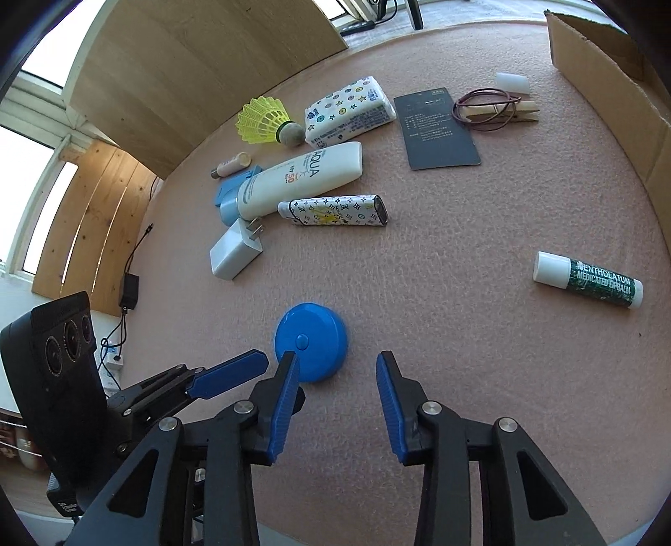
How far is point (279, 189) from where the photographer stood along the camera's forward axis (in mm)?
187

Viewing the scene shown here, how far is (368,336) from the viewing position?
0.486ft

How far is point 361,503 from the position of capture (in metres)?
0.120

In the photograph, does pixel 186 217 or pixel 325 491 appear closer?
pixel 325 491

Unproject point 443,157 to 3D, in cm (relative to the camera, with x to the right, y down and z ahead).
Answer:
(7.2, -8.9, 14.6)

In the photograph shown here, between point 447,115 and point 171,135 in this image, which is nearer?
point 447,115

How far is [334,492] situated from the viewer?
131mm

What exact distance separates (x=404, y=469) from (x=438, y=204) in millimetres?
156

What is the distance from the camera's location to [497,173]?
12.5 centimetres

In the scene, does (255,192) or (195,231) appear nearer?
(255,192)

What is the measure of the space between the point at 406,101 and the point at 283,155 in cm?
13.6

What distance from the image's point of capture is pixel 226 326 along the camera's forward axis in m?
0.220

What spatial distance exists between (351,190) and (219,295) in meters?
0.160

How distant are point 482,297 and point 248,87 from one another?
46.9 centimetres

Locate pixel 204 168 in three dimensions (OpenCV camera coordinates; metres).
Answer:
(-0.224, -0.209, 0.363)

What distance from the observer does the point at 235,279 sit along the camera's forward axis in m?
0.228

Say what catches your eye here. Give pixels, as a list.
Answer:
- lip balm (587, 279)

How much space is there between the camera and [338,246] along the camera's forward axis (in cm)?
17.4
